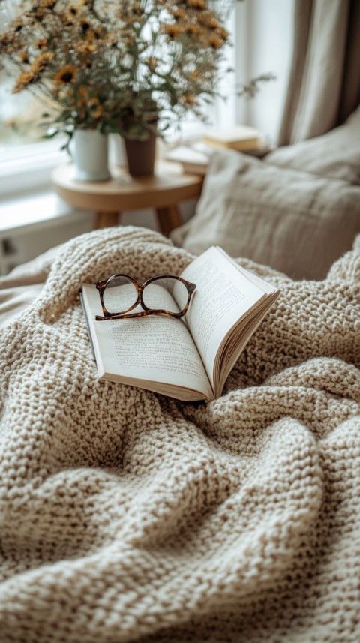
In this picture, how far from the camera is the eyeglasses located at (144,296)? Answer: 1.25 meters.
Need depth of the open book located at (184,338) from the camera. Answer: 1.19 meters.
Determine whether the open book located at (184,338) or the eyeglasses located at (144,296) is larger by longest dimension. Answer: The open book.
